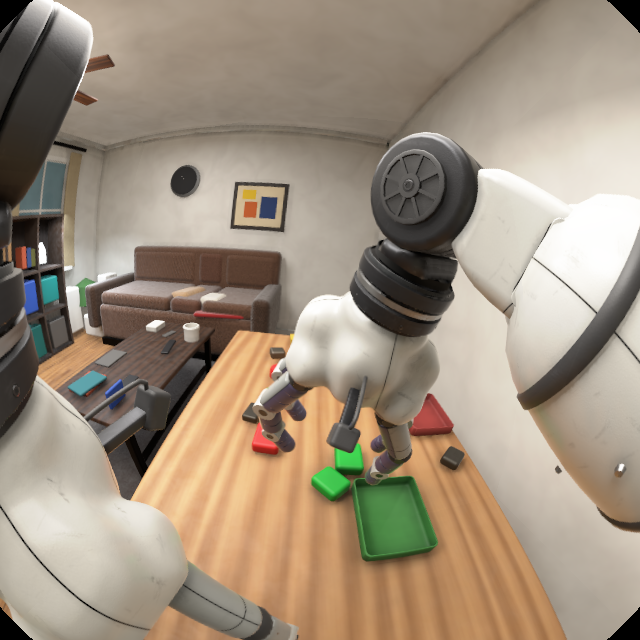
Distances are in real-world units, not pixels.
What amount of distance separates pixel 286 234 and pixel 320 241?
42.2 centimetres

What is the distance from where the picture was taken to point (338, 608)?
0.610 feet

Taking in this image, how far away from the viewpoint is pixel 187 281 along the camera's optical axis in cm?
292.5

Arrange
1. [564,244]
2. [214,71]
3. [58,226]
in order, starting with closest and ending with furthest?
[564,244] < [214,71] < [58,226]

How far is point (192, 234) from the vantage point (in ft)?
9.653

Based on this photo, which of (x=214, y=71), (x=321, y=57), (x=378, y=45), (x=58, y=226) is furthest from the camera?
(x=58, y=226)

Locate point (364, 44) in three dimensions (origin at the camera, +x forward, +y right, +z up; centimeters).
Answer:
(95.7, 28.3, 175.3)

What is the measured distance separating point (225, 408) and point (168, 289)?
2.548 meters

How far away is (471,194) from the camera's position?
11.3cm

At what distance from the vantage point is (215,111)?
6.620 ft

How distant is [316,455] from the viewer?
484mm

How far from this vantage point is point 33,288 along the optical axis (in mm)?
1457

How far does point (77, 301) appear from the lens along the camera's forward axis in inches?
90.60

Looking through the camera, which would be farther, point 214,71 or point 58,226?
point 58,226

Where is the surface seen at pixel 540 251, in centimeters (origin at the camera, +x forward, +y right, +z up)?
(8.5, 10.0, 3.1)

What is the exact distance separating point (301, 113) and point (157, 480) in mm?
3071

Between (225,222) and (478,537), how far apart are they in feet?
11.197

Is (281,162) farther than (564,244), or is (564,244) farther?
(281,162)

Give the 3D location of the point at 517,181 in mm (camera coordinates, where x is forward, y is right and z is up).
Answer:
(92, 102, 71)

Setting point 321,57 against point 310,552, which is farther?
point 321,57

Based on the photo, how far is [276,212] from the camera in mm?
2895

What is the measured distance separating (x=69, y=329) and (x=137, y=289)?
108.9cm

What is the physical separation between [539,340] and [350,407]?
5.58 inches
